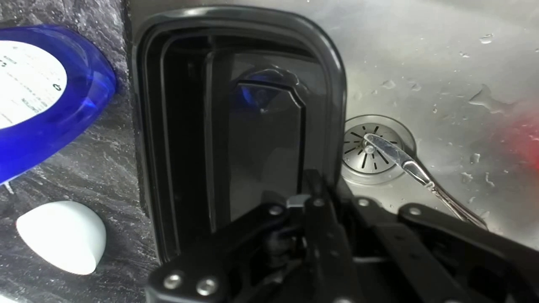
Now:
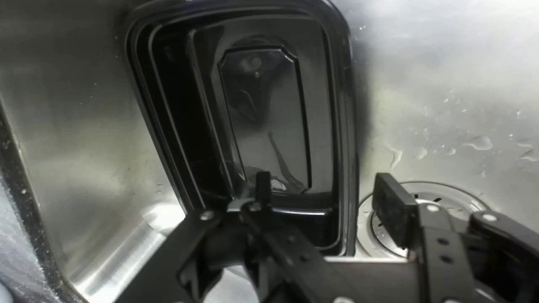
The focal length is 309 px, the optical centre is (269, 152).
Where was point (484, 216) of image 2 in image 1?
on the gripper
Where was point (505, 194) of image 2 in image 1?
[411, 111]
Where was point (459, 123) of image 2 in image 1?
[377, 72]
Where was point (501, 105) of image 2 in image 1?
[396, 59]
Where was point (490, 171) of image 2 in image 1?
[400, 98]
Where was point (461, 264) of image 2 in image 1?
on the gripper
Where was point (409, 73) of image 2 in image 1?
[346, 46]
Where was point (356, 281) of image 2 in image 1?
on the gripper
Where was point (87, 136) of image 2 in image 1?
hidden
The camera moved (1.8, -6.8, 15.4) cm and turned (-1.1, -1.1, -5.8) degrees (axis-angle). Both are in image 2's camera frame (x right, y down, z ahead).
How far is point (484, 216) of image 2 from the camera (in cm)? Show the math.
Same point in image 1: it moves with the camera, so can't triangulate
Estimated depth ≈ 11.7 cm
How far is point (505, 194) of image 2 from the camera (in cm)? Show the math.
Same point in image 1: (411, 111)
Lens distortion: small
Without the rotation = (411, 111) rotated by (1.1, 1.1, 5.8) degrees = (422, 120)
Parallax in x = 422 − 505 = -83 px
Pixels from centre = 422 − 269 = 153 px
Depth = (focal length × move right − pixels from centre × move ahead) / parallax = (309 × 1.8 − 153 × 15.4) / (-83) = (556.2 − 2356.2) / (-83) = -1800 / (-83) = 21.7 cm
